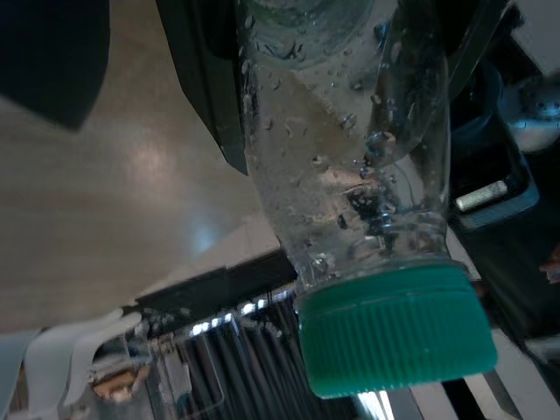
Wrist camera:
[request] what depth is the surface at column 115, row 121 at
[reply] 0.260 m
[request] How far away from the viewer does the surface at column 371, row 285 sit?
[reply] 0.062 m
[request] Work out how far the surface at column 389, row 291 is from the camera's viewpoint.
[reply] 0.061 m
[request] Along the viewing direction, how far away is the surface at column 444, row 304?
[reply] 0.057 m
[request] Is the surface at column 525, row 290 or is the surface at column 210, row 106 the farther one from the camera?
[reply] the surface at column 525, row 290
